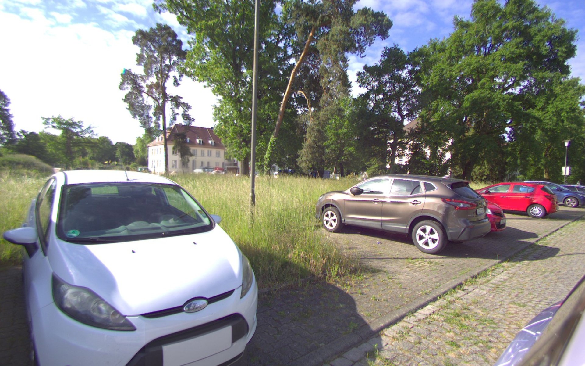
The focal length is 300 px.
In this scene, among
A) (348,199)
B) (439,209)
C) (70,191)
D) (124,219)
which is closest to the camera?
(70,191)

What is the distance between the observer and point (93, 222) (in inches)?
142

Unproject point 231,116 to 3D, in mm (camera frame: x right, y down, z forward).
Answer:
(-6436, -6778, 34094)

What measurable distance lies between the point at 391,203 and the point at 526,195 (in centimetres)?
1040

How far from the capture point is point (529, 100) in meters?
44.3

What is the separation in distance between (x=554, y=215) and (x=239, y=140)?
85.8 feet

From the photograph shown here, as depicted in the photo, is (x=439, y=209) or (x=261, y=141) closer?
(x=439, y=209)

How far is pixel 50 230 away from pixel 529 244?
949 centimetres

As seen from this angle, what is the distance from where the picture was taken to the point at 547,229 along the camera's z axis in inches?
375

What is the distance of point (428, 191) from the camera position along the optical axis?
21.3 feet

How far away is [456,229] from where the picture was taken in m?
5.95

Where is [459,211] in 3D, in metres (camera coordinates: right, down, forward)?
(3.36, 0.61, 5.95)

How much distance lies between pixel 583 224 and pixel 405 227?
9.35 meters

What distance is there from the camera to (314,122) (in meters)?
28.6

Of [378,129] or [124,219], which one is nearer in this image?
[124,219]

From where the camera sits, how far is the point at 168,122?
4452 centimetres

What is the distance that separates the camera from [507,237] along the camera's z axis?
822 cm

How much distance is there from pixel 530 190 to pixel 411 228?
10.4 m

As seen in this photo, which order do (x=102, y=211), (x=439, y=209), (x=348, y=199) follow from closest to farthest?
(x=102, y=211), (x=439, y=209), (x=348, y=199)

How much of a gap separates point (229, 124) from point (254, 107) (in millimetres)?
29650

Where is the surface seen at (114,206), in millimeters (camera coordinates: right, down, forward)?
(-2542, 385, 4425)

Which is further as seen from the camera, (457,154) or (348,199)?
(457,154)

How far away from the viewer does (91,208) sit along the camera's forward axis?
145 inches
